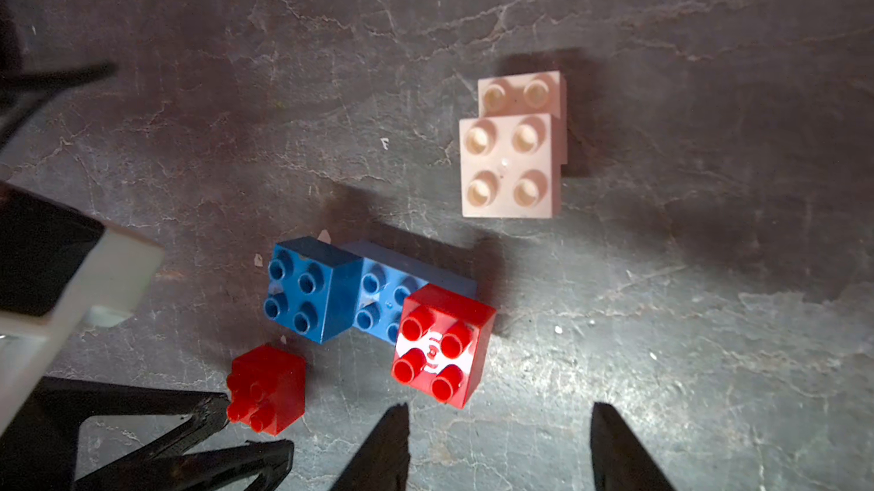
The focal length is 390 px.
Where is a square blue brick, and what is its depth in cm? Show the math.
Location: (312, 272)
Endpoints: (269, 282), (356, 297)
Size in pixels = √((356 − 269)² + (297 − 282)²) = 88 px
Real size ≈ 3.7 cm
Depth = focal length × real size / size in pixels = 390 × 3.7 / 88 = 16.4 cm
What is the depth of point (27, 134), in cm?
27.9
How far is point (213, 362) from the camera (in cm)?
24.0
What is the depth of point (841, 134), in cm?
13.3
